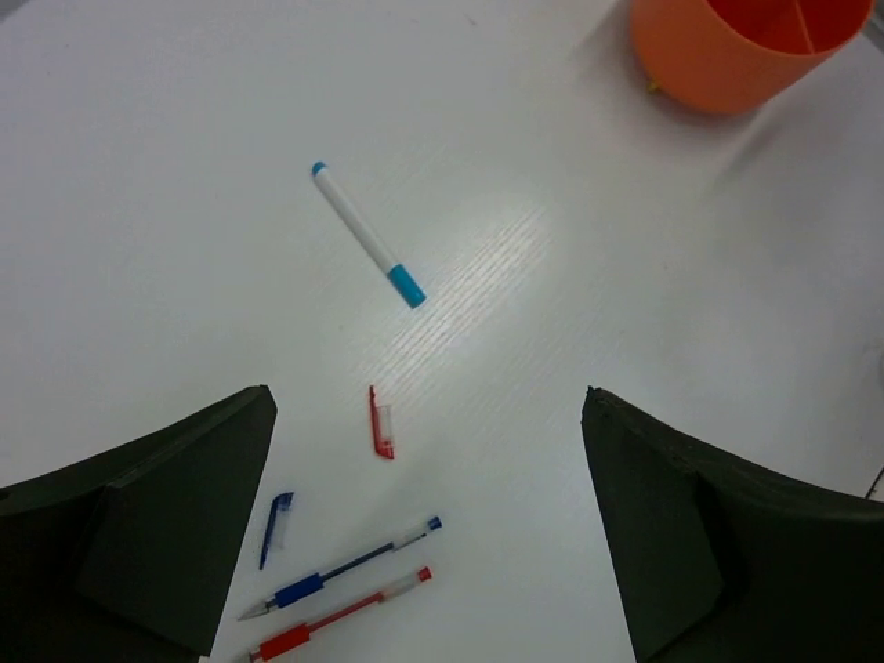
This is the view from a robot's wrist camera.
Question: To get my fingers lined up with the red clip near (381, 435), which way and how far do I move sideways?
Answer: 37 millimeters to the left

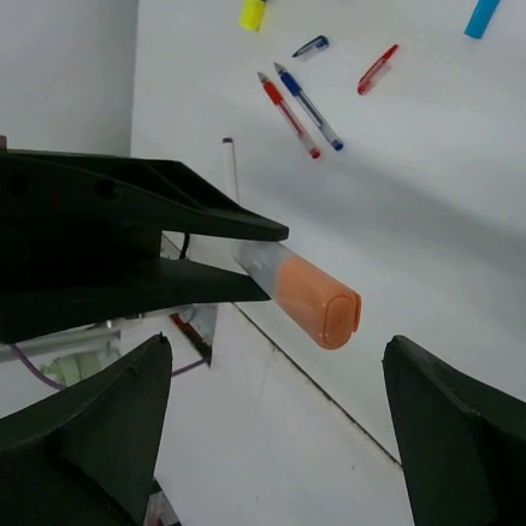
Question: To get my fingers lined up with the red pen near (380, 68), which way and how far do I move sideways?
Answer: 86 millimeters to the right

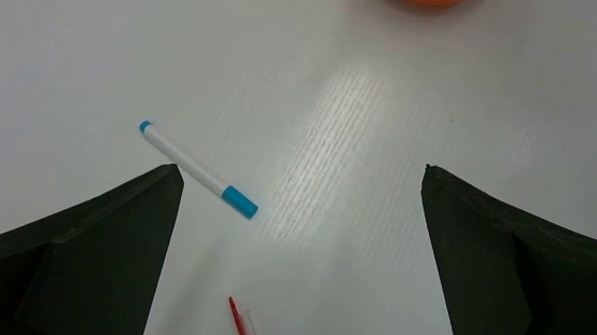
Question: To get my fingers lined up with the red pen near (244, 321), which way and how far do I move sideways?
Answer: 49 millimeters to the left

